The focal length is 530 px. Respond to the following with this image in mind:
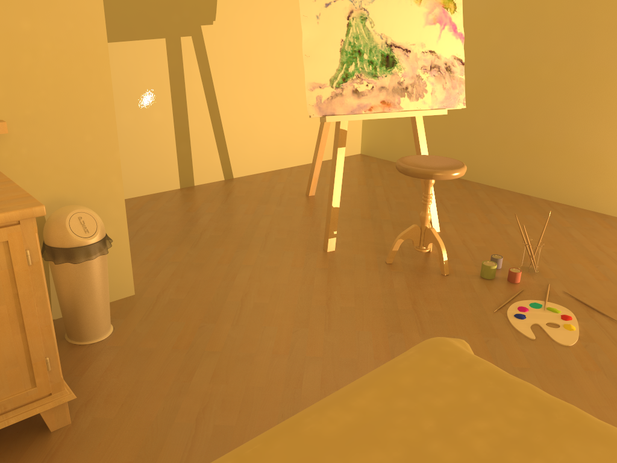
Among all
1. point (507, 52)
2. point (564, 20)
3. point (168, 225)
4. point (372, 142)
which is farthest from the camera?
point (372, 142)

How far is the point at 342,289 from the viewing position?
8.40ft

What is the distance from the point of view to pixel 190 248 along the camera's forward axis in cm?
299

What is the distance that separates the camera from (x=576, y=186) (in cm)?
380

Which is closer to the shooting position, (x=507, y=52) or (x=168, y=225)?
(x=168, y=225)

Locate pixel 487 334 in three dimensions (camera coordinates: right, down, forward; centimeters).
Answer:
(74, 43, 221)

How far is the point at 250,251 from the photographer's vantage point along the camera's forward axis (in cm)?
296

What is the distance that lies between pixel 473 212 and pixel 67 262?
2674mm

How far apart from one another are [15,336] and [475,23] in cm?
385

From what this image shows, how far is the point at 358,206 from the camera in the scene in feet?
12.3

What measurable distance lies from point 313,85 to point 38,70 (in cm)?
129

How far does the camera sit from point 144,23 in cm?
354

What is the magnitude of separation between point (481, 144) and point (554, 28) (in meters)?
0.98

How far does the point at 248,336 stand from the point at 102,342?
57cm

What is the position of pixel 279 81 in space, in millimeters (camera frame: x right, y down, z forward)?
(-236, -1236, 4410)

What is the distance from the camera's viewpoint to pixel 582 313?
7.85ft

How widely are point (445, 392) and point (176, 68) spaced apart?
325cm

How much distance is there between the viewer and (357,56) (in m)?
2.82

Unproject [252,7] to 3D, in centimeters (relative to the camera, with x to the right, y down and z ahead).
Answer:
(-43, -169, 404)

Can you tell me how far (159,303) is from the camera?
240cm

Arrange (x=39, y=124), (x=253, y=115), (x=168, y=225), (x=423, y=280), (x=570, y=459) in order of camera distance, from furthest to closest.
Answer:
(x=253, y=115) > (x=168, y=225) > (x=423, y=280) > (x=39, y=124) > (x=570, y=459)

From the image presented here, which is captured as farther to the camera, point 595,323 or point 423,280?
point 423,280

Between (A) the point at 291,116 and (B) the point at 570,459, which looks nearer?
(B) the point at 570,459
